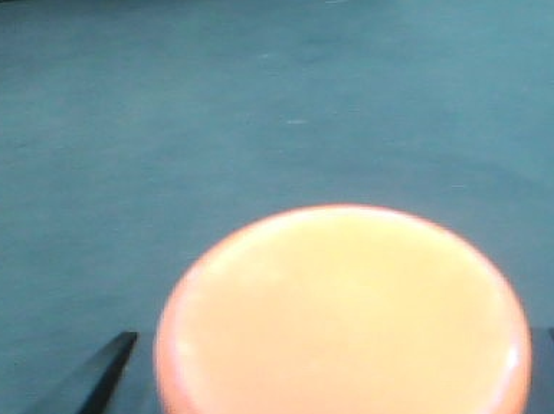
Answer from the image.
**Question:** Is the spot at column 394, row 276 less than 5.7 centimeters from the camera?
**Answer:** No

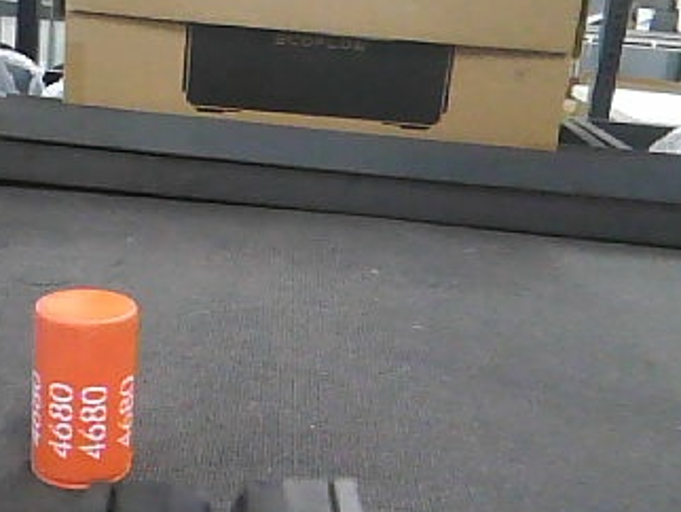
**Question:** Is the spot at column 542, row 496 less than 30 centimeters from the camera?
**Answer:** No

